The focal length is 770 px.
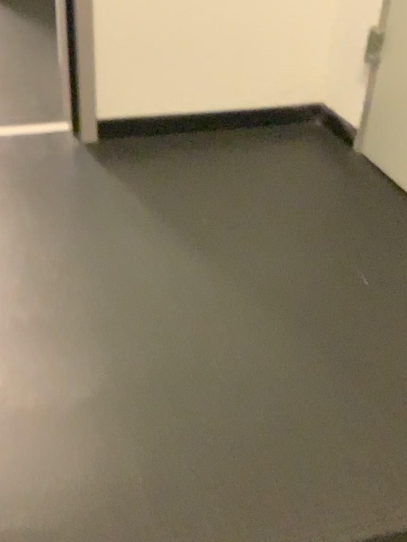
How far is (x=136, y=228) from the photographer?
1.48 metres

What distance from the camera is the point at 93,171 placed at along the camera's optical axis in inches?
66.1

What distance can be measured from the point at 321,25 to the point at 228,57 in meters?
0.23

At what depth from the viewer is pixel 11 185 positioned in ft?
5.26

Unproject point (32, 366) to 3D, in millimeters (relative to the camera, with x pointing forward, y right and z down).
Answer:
(1116, -251, 141)

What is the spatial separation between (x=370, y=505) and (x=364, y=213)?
0.77 meters

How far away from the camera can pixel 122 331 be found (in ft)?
3.94

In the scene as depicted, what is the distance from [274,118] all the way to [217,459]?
114 cm

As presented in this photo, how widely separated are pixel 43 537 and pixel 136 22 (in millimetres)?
1186

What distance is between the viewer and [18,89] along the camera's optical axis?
2074mm

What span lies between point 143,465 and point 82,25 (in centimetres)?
105

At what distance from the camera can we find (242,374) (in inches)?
44.4

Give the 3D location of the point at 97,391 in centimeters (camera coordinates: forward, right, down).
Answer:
(108, -15, 17)

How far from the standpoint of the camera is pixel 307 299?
130 centimetres

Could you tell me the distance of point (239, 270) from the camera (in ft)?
4.49

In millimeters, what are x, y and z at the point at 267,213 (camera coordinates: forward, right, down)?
(1555, 130, -115)

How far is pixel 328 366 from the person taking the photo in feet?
3.78
